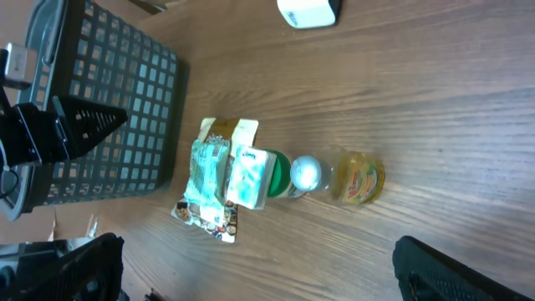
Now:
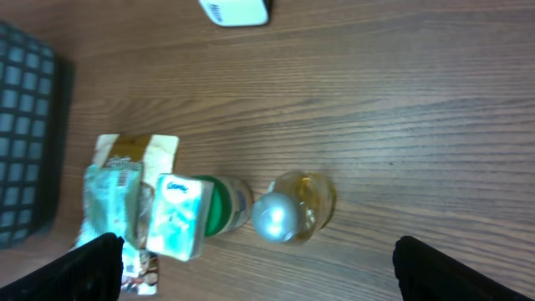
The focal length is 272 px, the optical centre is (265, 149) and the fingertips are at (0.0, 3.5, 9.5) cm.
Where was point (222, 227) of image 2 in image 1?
[282, 190]
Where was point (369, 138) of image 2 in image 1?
[420, 126]
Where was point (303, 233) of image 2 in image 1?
[334, 193]
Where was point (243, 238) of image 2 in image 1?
[303, 207]
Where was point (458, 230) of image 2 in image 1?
[506, 219]
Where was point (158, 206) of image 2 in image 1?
[236, 168]
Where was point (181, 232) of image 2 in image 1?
[250, 187]
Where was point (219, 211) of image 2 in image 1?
[279, 177]
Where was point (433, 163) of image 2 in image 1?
[485, 152]
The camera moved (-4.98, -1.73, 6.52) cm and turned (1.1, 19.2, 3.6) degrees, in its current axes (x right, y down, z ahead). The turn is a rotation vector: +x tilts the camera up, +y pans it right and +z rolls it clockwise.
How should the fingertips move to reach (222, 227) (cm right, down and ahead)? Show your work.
Match in image 1: (282, 190)
Lens distortion: small
Without the rotation = (282, 190) rotated by (-1.1, -19.2, -3.6) degrees = (192, 199)
Disparity in x = 192 - 222 = -30 px
Pixels from centre = 192 - 265 = -73 px
Depth = (focal length * move right - pixels from centre * move ahead) / disparity = (272 * (-4.98) - (-73) * 6.52) / (-30) = (-1354.56 - (-475.96)) / (-30) = -878.6 / (-30) = 29.3 cm
Right of the camera = (x - centre x) * depth / focal length = (222 - 265) * 29.3 / 272 = -4.6 cm
Down from the camera = (y - centre y) * depth / focal length = (227 - 149) * 29.3 / 272 = 8.4 cm
Offset = (right, down, depth) - fingertips = (-4.6, 8.4, 29.3) - (0.0, 3.5, 9.5) = (-4.6, 4.9, 19.8) cm
Between the fingers? no
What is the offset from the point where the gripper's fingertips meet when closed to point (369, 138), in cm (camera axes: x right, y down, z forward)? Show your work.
Match in image 1: (420, 126)
Lens distortion: small
Without the rotation = (420, 126) rotated by (-1.1, -19.2, -3.6) degrees = (314, 128)
Disparity in x = 314 - 369 = -55 px
Pixels from centre = 314 - 265 = 49 px
Depth = (focal length * move right - pixels from centre * move ahead) / disparity = (272 * (-4.98) - 49 * 6.52) / (-55) = (-1354.56 - 319.48) / (-55) = -1674.04 / (-55) = 30.4 cm
Right of the camera = (x - centre x) * depth / focal length = (369 - 265) * 30.4 / 272 = 11.6 cm
Down from the camera = (y - centre y) * depth / focal length = (138 - 149) * 30.4 / 272 = -1.2 cm
Offset = (right, down, depth) - fingertips = (11.6, -1.2, 30.4) - (0.0, 3.5, 9.5) = (11.6, -4.7, 20.9) cm
Between the fingers? no
